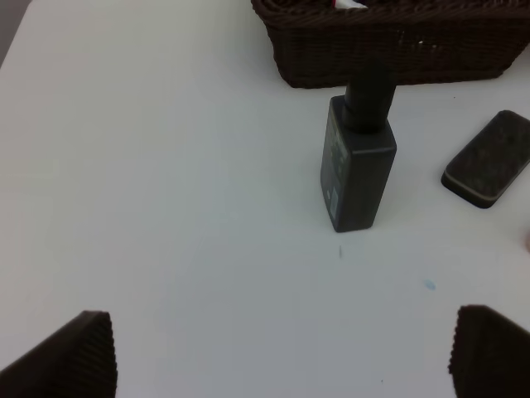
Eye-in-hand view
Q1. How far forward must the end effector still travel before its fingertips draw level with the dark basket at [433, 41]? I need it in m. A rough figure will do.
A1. 0.38 metres

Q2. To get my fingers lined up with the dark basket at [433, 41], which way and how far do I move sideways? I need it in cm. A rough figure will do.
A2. 15 centimetres right

